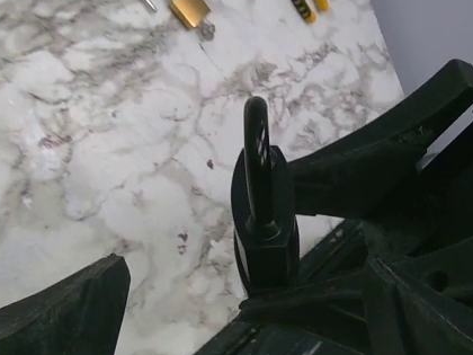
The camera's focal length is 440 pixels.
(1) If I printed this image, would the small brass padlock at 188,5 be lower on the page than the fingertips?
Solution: nope
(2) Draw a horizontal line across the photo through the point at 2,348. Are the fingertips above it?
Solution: yep
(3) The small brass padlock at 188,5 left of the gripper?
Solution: yep
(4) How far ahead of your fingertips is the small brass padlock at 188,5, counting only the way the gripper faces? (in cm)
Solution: about 34.8 cm
